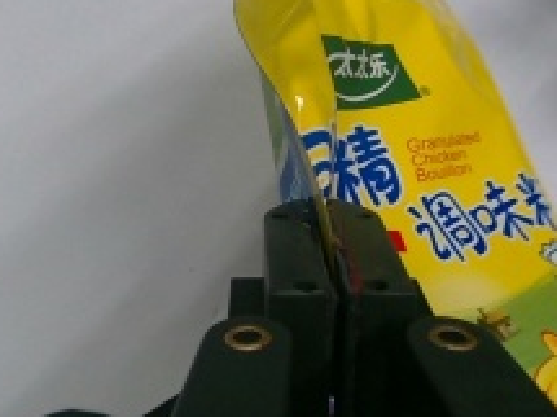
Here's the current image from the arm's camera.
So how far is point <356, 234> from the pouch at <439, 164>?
5.3cm

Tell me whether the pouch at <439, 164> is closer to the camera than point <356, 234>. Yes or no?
No

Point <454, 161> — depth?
14.2cm

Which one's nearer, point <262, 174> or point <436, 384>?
Point <436, 384>

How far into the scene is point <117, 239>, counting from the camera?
17.1cm

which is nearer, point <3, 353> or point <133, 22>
Point <3, 353>

